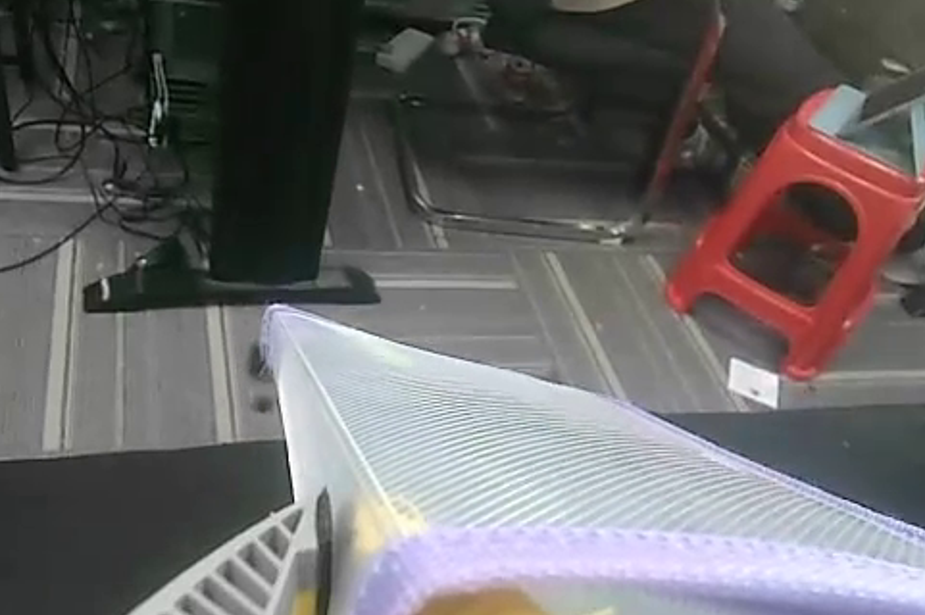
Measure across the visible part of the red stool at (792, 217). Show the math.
Physical size ≈ 26.1 cm
Edges: (741, 186), (877, 269)
Apparent size = √((877 − 741)² + (269 − 186)²) = 159 px
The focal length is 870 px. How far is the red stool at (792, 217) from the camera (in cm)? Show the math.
Depth = focal length × physical size ÷ apparent size = 870 × 26.1 ÷ 159 = 142.8 cm
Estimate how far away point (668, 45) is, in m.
1.56
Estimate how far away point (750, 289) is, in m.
1.57
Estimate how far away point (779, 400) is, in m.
1.53
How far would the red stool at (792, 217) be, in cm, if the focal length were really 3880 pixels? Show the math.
Depth = focal length × physical size ÷ apparent size = 3880 × 26.1 ÷ 159 = 636.9 cm
